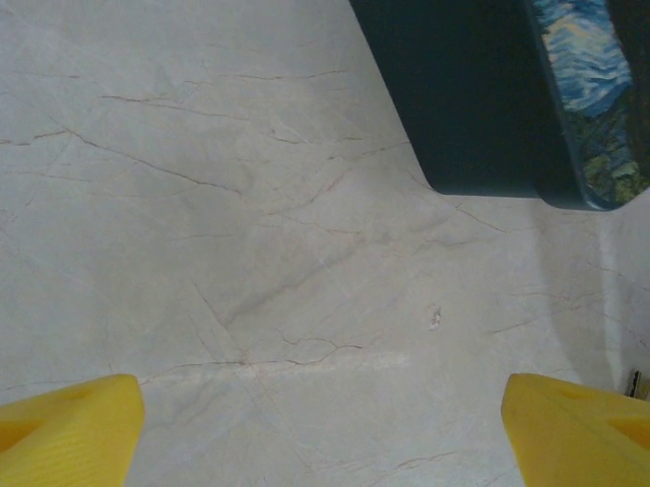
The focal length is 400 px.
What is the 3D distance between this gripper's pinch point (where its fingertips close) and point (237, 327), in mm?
72

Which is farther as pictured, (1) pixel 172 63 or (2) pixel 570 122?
(1) pixel 172 63

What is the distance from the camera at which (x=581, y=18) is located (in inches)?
3.75

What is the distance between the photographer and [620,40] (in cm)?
10.0

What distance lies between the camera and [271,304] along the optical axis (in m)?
0.160

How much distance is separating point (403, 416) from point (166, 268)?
0.127 meters

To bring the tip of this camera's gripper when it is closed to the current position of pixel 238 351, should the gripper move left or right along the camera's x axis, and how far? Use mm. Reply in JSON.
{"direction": "left", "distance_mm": 33}

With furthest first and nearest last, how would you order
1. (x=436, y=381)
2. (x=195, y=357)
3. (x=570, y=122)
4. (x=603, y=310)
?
1. (x=603, y=310)
2. (x=436, y=381)
3. (x=195, y=357)
4. (x=570, y=122)

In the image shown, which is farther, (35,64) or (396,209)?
(396,209)

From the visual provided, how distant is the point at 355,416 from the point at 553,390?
116mm

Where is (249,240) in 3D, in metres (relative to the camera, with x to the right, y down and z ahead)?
(-0.027, -0.001, 0.153)

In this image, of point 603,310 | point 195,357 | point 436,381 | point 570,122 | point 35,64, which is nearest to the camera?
point 570,122

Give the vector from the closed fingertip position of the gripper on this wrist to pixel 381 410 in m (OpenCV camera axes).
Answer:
(0.028, 0.041, 0.090)

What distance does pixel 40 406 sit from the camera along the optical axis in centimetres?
7.3

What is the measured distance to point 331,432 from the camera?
6.93 inches

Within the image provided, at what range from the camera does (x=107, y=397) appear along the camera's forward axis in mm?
79

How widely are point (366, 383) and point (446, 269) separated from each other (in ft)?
0.207

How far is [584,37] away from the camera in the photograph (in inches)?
3.79

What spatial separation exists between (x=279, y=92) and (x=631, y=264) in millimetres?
213

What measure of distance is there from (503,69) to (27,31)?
5.62 inches

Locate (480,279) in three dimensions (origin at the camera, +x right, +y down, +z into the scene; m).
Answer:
(0.077, 0.017, 0.189)

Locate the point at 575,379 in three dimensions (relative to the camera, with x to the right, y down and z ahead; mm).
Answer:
(142, 75, 219)

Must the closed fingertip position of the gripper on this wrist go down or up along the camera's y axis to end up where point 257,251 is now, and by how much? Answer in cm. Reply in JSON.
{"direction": "up", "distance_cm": 3.3}

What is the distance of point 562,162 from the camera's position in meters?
0.104

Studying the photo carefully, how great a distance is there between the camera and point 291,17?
0.147 m

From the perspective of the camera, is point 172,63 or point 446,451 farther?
point 446,451
